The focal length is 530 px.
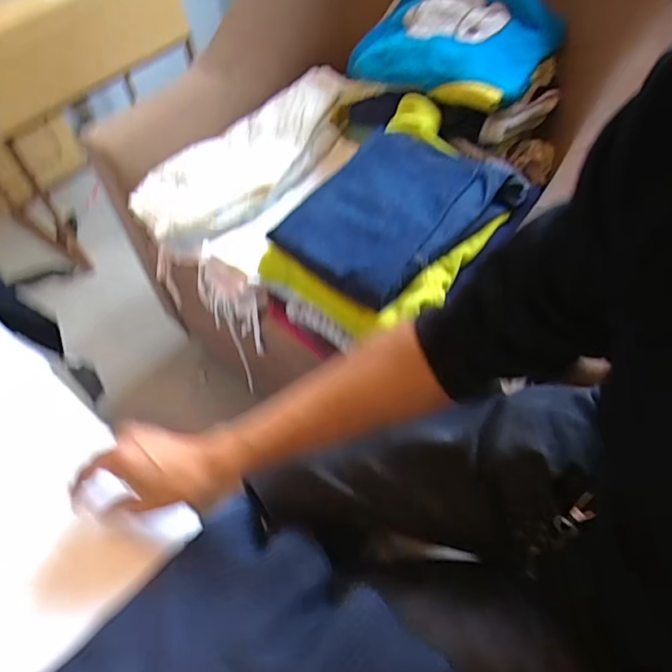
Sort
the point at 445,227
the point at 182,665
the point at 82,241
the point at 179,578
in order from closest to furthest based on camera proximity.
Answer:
the point at 182,665
the point at 179,578
the point at 445,227
the point at 82,241

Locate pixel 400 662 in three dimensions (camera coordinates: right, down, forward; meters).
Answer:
(0.056, 0.283, 0.459)

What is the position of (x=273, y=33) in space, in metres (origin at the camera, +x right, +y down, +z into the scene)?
(-0.135, -0.654, 1.148)

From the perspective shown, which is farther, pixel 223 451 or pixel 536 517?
pixel 536 517

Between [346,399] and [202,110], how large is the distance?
0.832 m

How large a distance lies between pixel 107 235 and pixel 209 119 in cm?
55.9

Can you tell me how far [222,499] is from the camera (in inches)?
22.17

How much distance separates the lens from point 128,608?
472 millimetres

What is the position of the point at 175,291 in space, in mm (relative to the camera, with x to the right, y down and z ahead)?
(-309, -85, 1022)

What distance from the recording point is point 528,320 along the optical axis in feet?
1.247

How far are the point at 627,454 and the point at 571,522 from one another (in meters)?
0.083

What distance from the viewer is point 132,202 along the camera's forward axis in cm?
86.4

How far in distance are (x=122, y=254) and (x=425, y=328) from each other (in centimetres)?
124.9

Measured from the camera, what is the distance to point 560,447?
19.71 inches

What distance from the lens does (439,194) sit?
0.706 metres

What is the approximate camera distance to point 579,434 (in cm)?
50.3

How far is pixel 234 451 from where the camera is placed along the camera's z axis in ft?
1.544

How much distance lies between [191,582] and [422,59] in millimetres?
787

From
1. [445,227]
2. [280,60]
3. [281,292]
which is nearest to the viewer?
[445,227]

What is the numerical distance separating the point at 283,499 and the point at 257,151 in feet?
2.140

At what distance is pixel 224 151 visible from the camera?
0.954 meters

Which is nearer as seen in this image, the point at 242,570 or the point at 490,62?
the point at 242,570

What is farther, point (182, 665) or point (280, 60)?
point (280, 60)
